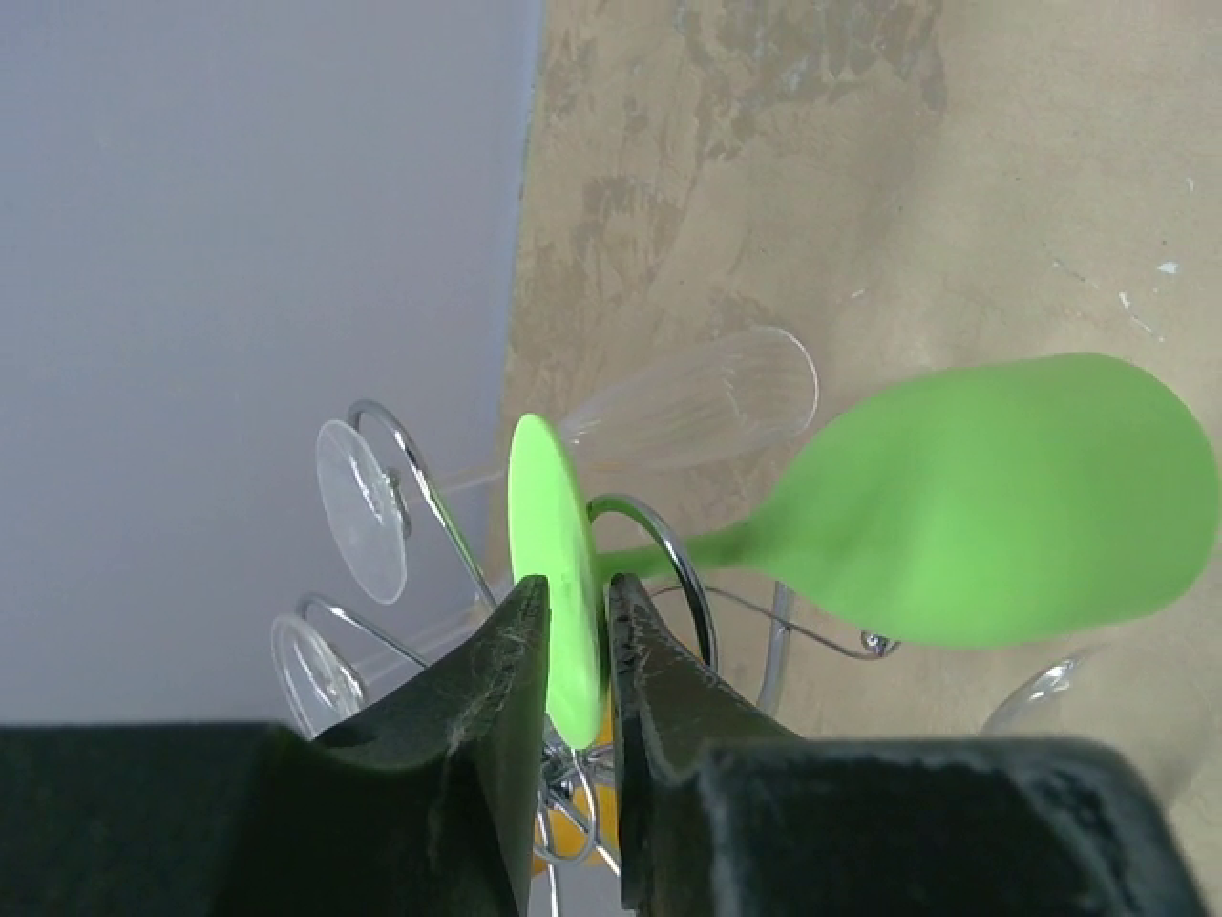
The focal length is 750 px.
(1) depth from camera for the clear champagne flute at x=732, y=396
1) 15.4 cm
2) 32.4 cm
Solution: 2) 32.4 cm
